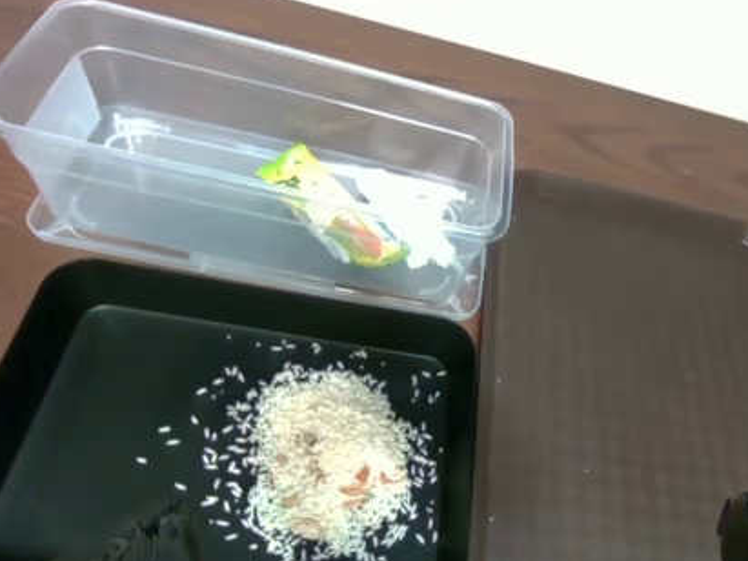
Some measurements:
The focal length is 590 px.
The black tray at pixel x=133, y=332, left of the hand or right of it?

Left

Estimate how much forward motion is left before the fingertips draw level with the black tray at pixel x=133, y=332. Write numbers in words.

Two hundred seventy-five millimetres

